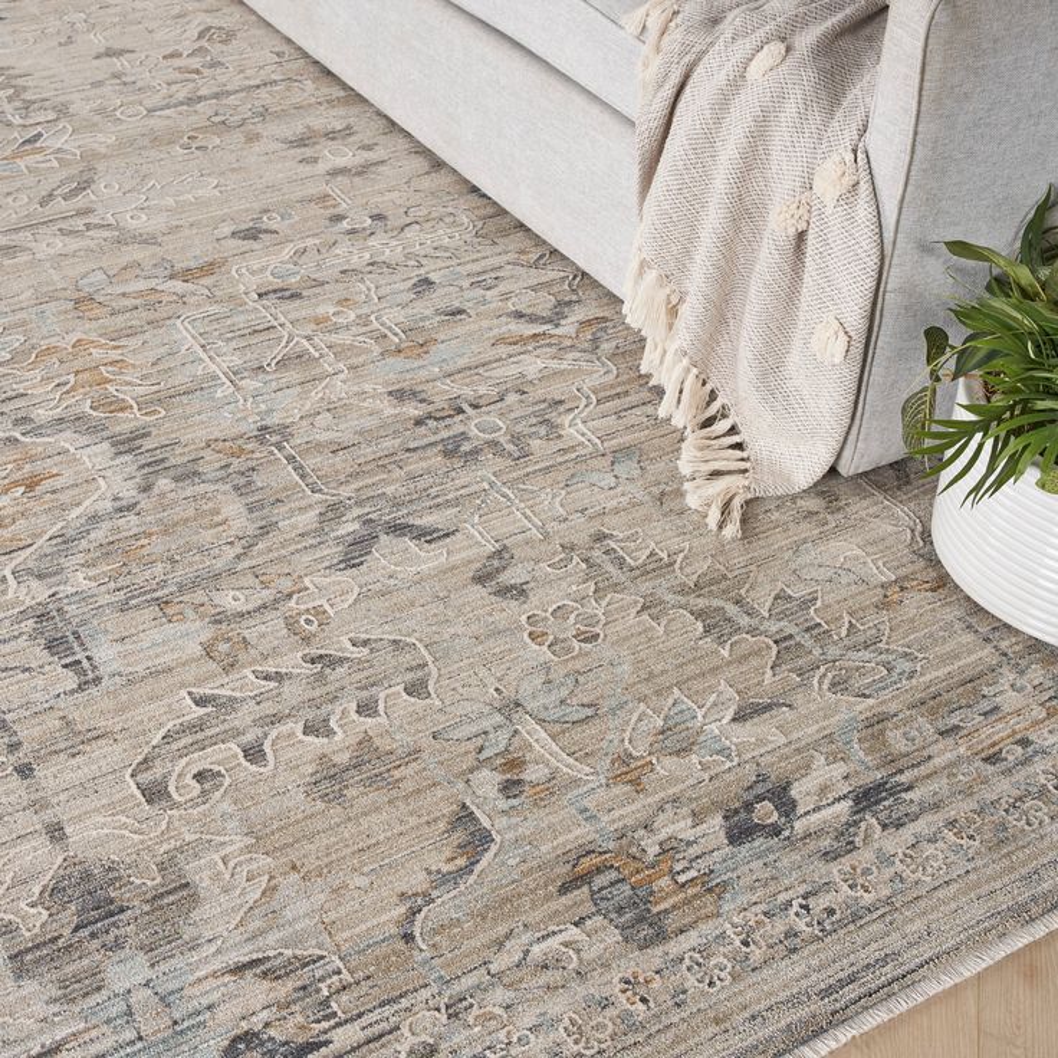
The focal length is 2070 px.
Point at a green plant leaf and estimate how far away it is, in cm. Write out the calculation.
Location: (1001, 263)
Edge pixels: (952, 240), (1042, 291)
Span in pixels = √((1042 − 952)² + (291 − 240)²) = 103 px
True span ≈ 12.0 cm
Distance from the camera = focal length × true span / span in pixels = 2070 × 12.0 / 103 = 241.2 cm
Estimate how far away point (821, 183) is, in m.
2.530
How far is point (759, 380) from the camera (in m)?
2.697
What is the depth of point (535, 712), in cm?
241.0
